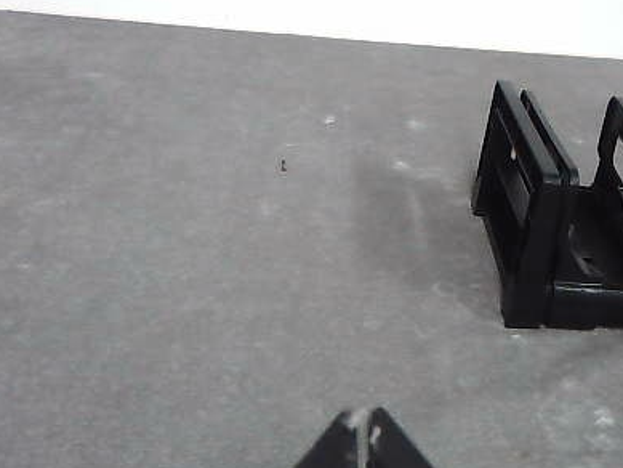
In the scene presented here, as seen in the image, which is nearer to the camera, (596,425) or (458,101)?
(596,425)

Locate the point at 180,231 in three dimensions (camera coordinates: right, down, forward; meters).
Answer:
(-0.070, -0.001, 0.396)

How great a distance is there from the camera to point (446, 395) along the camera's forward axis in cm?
29.5

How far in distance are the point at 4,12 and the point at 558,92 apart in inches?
20.34

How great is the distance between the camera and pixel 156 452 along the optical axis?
265 millimetres

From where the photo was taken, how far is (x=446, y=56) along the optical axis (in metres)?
0.688

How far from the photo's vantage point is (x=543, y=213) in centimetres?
30.9

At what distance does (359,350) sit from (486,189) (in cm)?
15.1

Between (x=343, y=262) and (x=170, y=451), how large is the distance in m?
0.146

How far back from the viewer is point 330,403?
289 millimetres

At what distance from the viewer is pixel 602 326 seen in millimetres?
337

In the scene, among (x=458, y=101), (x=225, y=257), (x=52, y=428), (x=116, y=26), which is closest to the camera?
(x=52, y=428)

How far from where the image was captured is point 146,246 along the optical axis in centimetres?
38.2

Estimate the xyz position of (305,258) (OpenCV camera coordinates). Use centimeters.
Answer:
(-0.3, 1.3, 38.0)

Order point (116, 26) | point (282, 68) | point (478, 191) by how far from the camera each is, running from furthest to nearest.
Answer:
point (116, 26) > point (282, 68) > point (478, 191)

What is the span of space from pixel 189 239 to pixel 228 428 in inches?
5.45

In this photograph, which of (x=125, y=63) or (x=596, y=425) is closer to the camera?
(x=596, y=425)

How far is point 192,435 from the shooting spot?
27.3 cm

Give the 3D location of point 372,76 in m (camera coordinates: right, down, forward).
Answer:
(0.053, -0.136, 0.630)

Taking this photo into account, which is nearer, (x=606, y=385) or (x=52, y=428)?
(x=52, y=428)

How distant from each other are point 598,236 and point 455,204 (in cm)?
8.5

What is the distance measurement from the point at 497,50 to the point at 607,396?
1.601 feet

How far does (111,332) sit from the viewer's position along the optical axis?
1.057 ft
